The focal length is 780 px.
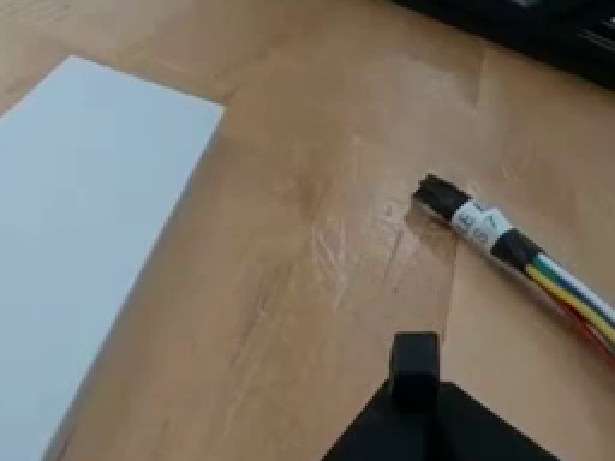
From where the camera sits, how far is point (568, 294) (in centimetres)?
21.7

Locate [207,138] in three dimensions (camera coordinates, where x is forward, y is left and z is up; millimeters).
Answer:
(235, 29, 27)

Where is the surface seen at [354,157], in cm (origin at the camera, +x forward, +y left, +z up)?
(26.9, -1.6, 2.5)

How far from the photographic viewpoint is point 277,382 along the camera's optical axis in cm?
16.9

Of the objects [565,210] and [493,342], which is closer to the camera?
[493,342]

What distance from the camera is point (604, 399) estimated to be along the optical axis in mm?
198

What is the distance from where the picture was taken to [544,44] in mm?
420

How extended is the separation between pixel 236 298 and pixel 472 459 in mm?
116

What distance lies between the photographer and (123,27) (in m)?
0.300

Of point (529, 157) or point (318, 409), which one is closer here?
point (318, 409)

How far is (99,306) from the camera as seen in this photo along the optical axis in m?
0.167

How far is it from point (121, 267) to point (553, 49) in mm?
316

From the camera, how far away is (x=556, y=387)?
0.643 feet

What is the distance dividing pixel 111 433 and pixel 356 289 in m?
0.081

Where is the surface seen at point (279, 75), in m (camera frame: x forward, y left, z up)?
(0.306, 0.010, 0.059)

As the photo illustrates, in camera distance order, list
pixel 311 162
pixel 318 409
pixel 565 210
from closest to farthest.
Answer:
1. pixel 318 409
2. pixel 311 162
3. pixel 565 210

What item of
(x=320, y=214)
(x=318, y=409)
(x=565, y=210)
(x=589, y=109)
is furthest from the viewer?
(x=589, y=109)

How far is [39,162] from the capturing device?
0.202 metres

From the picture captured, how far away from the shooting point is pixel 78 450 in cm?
14.2

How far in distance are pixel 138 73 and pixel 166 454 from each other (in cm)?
16.1

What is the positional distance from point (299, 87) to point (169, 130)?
0.084 m

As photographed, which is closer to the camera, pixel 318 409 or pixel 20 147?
pixel 318 409
